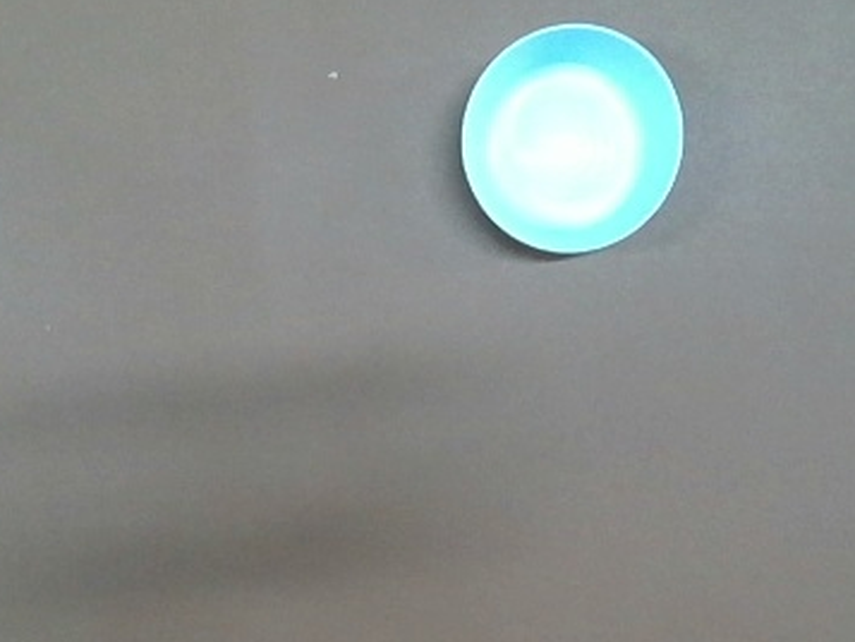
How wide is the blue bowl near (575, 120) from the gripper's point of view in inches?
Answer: 4.8
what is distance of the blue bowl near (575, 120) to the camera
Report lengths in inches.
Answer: 21.2
